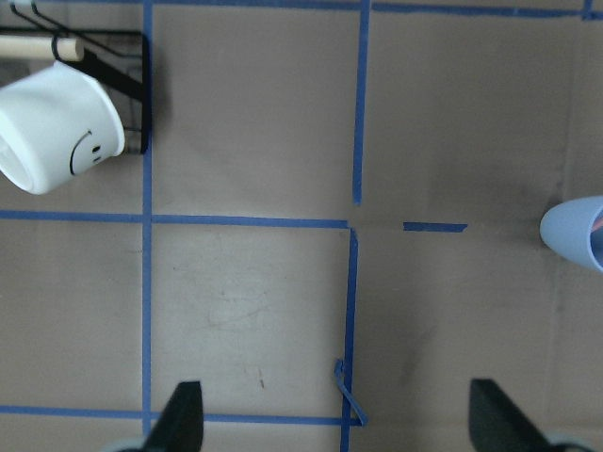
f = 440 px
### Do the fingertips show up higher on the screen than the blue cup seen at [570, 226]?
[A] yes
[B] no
[B]

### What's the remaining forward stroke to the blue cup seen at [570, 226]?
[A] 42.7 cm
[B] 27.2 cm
[B]

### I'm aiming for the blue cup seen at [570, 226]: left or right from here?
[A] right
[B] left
[A]

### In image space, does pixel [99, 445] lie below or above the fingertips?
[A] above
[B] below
[B]

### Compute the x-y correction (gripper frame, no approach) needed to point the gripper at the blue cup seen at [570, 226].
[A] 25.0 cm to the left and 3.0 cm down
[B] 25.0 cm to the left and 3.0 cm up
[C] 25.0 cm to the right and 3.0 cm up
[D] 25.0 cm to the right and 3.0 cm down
[C]

